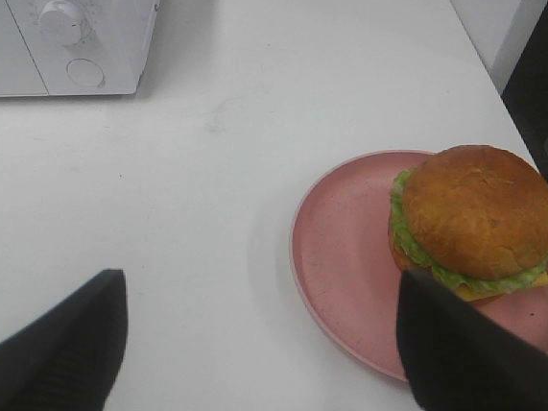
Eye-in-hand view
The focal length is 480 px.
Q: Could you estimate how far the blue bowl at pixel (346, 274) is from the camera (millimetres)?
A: The camera can't see the blue bowl from here.
